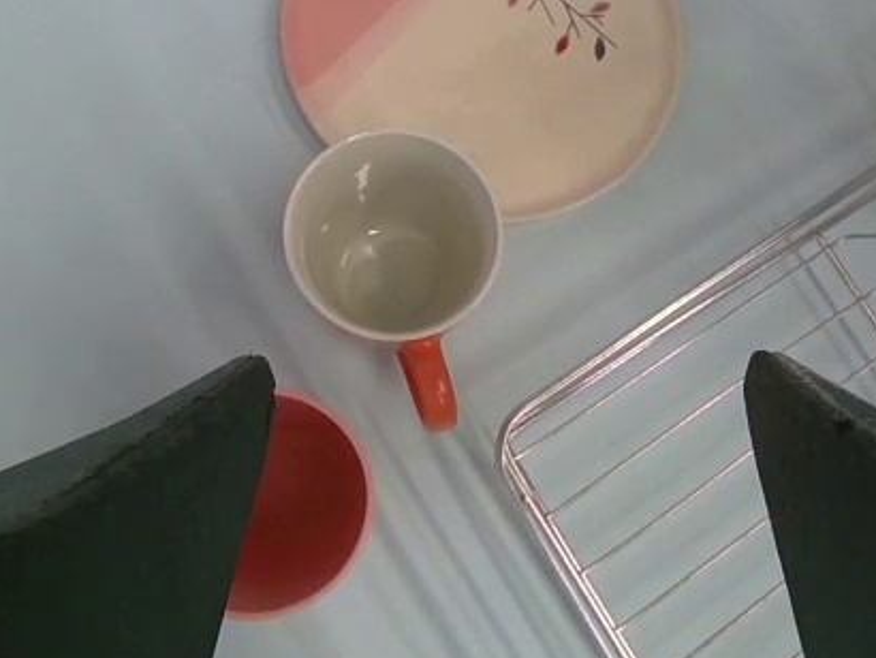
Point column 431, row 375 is 3 in above the tabletop.
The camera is 16 in above the tabletop.
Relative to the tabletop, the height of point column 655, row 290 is 0 in.
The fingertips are 10 in off the tabletop.
